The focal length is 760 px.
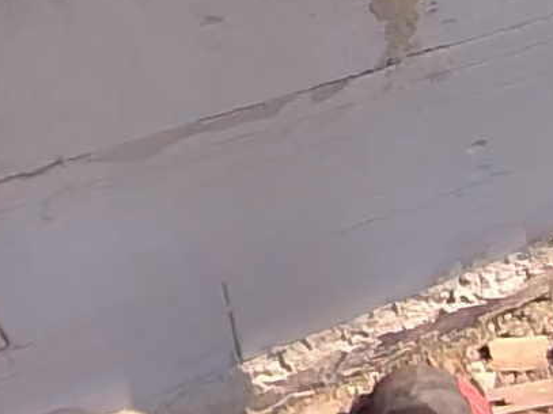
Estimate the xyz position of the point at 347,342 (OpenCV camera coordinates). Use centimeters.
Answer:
(7.9, 14.9, 84.2)

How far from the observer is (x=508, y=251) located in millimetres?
837

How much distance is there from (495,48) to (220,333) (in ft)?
1.349

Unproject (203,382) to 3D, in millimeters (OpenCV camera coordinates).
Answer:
(-73, 179, 807)

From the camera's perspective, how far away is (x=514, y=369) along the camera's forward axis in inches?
38.29

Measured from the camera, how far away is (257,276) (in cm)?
75.7

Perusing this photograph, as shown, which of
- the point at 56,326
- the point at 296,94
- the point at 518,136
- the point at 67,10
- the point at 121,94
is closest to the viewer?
the point at 67,10

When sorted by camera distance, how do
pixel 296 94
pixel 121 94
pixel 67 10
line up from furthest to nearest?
pixel 296 94
pixel 121 94
pixel 67 10

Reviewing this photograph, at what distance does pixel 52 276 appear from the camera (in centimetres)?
70.1

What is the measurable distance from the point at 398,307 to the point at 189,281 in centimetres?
23.6

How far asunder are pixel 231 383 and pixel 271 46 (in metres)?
0.464

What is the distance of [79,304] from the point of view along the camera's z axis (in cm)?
72.3

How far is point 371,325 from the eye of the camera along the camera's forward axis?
2.740 feet

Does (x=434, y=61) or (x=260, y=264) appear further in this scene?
(x=260, y=264)

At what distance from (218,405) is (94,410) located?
13.4 cm

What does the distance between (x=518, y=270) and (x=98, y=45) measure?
60.7 cm

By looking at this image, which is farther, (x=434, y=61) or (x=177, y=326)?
(x=177, y=326)

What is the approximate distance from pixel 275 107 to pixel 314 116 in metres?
0.040

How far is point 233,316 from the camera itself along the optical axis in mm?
769

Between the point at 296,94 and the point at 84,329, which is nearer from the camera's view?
the point at 296,94

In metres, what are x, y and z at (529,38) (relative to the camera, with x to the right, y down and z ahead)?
(0.184, -0.123, 0.530)

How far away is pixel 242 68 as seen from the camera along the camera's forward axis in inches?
18.00

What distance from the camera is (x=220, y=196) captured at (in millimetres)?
717
